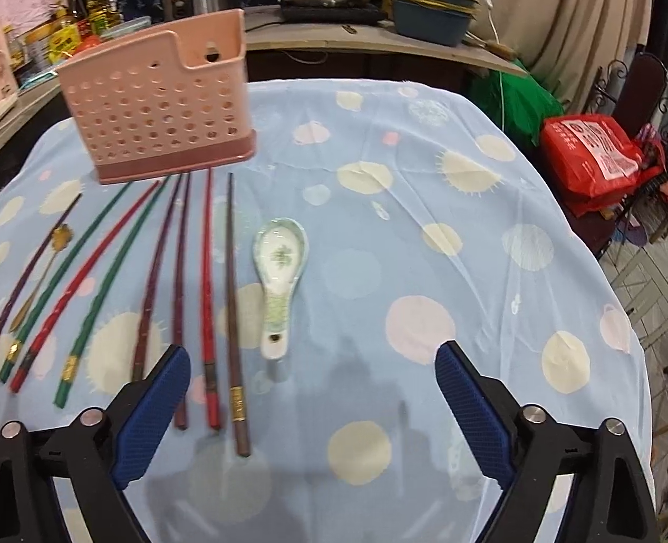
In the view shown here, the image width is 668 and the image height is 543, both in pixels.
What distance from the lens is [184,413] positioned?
16.1 cm

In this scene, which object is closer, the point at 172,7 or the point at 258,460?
the point at 258,460

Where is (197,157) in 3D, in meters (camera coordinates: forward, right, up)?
(0.291, -0.134, 0.113)

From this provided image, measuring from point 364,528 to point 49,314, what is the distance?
268 millimetres

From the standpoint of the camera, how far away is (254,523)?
128mm

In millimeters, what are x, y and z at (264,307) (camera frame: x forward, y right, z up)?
(208, -44, -24)

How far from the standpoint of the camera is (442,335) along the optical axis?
0.197m

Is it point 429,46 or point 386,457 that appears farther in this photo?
point 429,46

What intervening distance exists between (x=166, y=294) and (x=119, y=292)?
1.69 inches

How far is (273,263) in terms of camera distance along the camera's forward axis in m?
0.228

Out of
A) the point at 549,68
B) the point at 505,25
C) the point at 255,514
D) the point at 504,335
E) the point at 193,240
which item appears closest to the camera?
the point at 255,514

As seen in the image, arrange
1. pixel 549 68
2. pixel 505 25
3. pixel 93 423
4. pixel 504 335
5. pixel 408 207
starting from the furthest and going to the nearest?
1. pixel 549 68
2. pixel 505 25
3. pixel 408 207
4. pixel 504 335
5. pixel 93 423

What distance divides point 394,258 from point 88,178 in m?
0.348

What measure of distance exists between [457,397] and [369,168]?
0.242 meters

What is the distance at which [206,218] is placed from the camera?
254mm

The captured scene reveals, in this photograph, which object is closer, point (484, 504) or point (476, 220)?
point (484, 504)

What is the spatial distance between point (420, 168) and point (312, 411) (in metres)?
0.239

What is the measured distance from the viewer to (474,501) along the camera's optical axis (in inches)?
5.36

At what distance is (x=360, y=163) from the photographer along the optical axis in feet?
0.989

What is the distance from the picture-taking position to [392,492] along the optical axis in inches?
5.57

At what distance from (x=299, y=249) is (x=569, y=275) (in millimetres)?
224

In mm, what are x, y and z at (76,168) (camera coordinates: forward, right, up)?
(305, -327, 129)

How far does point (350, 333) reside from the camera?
0.197 m
